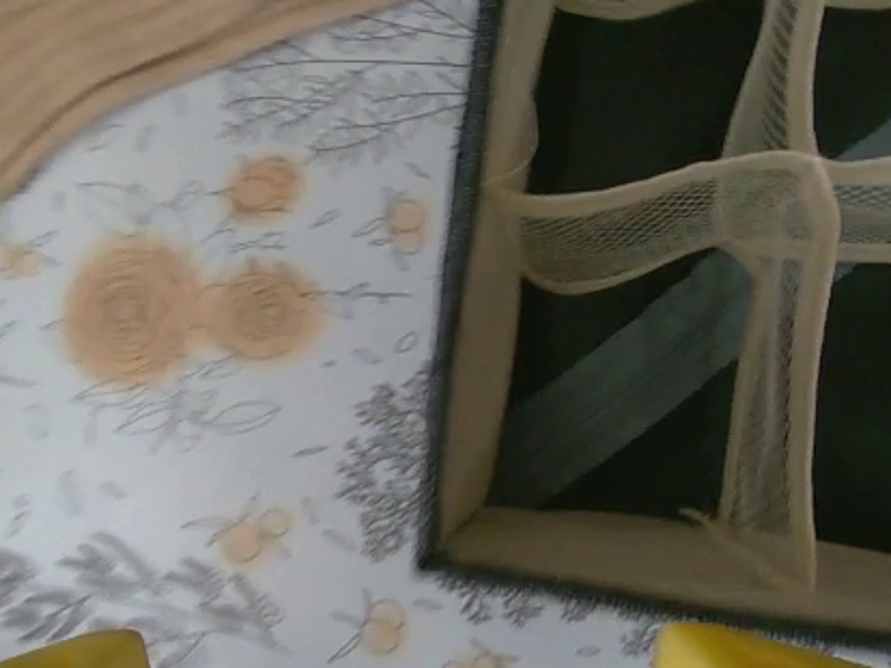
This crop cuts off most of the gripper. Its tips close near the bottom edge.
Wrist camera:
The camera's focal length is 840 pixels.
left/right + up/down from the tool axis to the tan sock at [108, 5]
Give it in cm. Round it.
9 left and 6 up
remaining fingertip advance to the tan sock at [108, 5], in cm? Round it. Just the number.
21
